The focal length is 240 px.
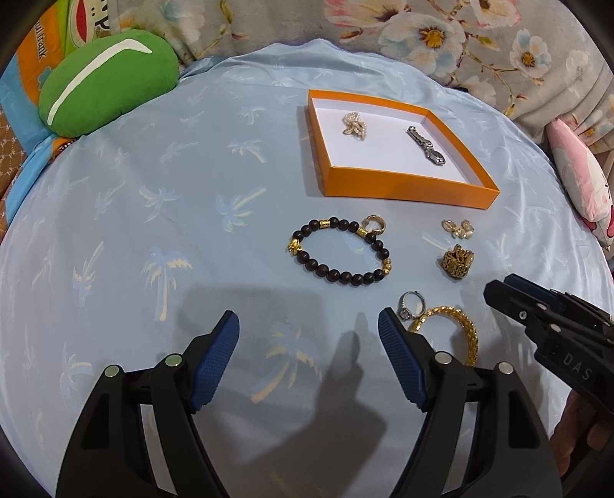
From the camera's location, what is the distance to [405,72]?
1.249 feet

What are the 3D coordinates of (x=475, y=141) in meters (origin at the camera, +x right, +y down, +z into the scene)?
(0.321, -0.205, 0.331)

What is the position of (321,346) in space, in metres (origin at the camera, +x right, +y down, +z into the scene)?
(0.009, 0.058, 0.131)

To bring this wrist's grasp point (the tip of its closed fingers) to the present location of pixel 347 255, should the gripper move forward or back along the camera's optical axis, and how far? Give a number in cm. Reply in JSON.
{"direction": "forward", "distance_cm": 3.7}

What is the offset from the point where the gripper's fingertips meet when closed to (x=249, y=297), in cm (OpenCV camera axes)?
(-3.6, -0.4, 1.3)

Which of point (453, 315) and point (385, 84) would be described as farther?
point (385, 84)

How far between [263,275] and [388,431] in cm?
12.9

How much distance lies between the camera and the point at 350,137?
26.6cm

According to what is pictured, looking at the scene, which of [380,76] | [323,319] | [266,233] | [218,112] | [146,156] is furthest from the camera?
[380,76]

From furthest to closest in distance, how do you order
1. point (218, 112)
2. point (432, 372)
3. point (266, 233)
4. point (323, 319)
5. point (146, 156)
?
1. point (218, 112)
2. point (146, 156)
3. point (266, 233)
4. point (323, 319)
5. point (432, 372)

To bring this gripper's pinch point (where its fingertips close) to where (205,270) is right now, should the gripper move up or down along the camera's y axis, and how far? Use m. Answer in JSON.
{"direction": "up", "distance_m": 0.020}

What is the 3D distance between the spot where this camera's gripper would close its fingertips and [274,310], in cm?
2.3

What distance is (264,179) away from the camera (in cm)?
20.7

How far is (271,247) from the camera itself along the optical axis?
0.544 ft

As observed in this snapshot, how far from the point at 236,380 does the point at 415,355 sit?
9.6cm

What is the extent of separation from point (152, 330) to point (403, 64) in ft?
2.062

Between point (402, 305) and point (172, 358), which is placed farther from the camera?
point (402, 305)

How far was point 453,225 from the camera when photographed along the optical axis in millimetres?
194

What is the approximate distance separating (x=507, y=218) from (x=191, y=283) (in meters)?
0.349

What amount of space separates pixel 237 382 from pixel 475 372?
0.389 feet

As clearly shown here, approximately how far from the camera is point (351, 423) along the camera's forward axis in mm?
105

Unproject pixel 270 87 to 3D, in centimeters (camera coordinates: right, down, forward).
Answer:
(-6.7, -29.7, 35.5)

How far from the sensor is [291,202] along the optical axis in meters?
0.193

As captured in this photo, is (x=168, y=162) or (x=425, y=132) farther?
(x=425, y=132)

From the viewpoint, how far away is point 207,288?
14.4cm

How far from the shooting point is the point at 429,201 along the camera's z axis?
0.208 meters

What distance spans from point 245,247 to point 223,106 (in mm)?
266
